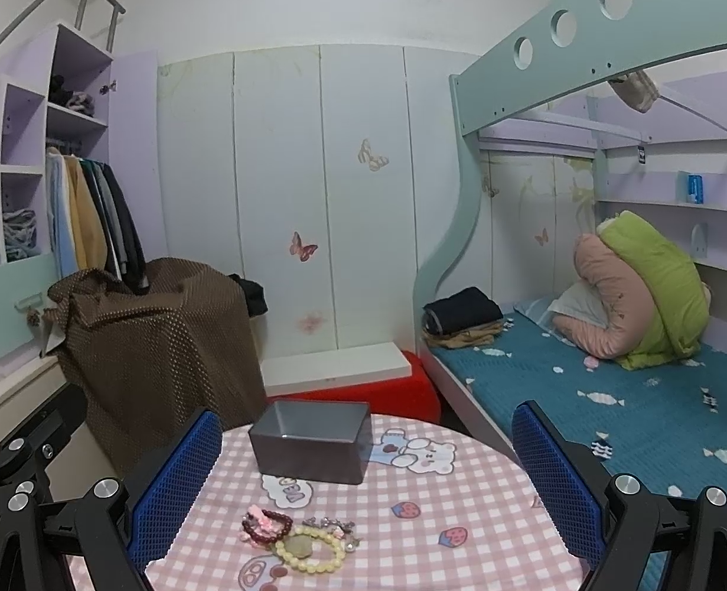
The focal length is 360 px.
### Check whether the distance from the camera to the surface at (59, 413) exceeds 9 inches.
nope

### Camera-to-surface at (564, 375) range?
45.8 inches

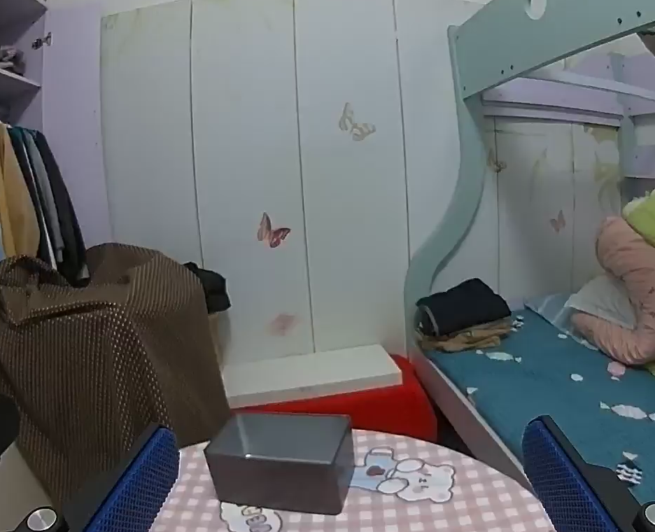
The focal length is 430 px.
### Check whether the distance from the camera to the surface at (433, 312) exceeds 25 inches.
yep

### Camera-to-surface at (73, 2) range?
53.7 inches

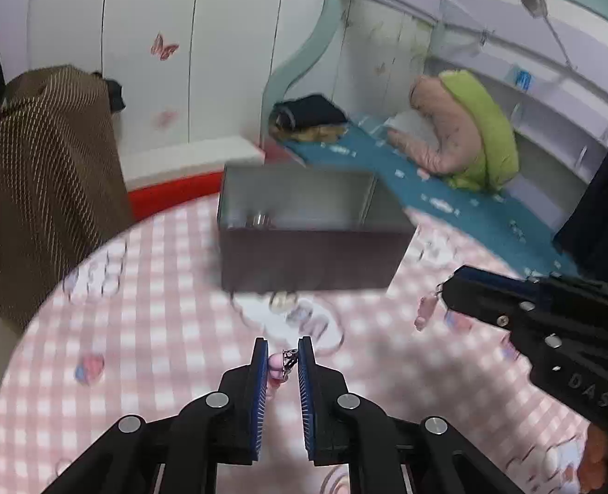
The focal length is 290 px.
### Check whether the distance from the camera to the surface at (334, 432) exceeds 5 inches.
nope

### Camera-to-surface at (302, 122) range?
48.5 inches

